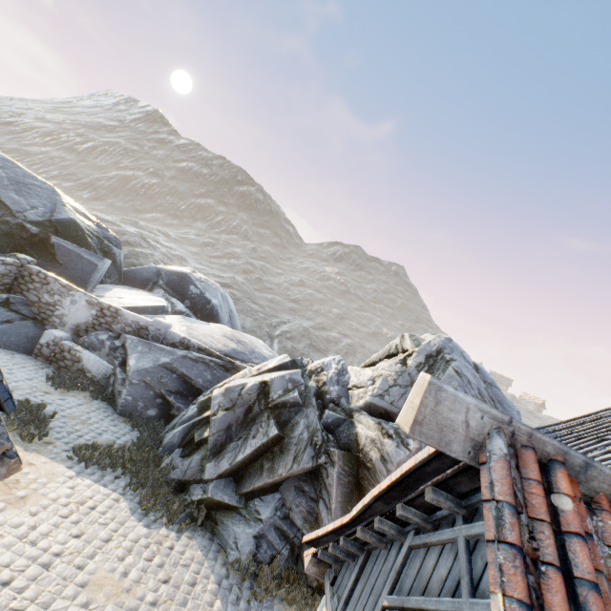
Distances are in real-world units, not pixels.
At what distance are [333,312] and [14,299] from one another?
56077mm

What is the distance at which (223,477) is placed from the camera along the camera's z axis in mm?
8461

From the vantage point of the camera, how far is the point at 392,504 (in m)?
2.66

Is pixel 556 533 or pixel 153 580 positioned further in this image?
pixel 153 580

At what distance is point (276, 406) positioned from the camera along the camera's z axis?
31.0ft

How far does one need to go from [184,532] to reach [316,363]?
6085 mm

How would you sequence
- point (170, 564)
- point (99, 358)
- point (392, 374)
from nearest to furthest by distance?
point (170, 564) < point (392, 374) < point (99, 358)

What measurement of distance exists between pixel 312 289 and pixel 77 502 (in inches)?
2644

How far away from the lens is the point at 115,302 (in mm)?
15914

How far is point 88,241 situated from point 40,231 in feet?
10.7

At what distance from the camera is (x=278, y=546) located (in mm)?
7734

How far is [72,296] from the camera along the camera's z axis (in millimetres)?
12969

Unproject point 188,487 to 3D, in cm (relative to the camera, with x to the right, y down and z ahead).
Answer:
(-329, 511, 859)

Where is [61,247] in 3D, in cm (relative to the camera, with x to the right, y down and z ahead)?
(-1211, -287, 1516)

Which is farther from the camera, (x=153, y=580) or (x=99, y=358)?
(x=99, y=358)

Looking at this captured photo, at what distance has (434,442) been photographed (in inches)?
69.7

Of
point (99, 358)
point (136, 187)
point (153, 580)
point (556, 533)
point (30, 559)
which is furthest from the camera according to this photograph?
point (136, 187)

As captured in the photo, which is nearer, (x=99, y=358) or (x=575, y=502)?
(x=575, y=502)

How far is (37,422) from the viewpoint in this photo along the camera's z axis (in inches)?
333

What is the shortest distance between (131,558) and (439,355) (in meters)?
9.07

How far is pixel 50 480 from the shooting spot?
23.3ft

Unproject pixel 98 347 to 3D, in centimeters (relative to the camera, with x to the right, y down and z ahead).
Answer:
(-841, 169, 1244)

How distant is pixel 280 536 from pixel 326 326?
4964 centimetres
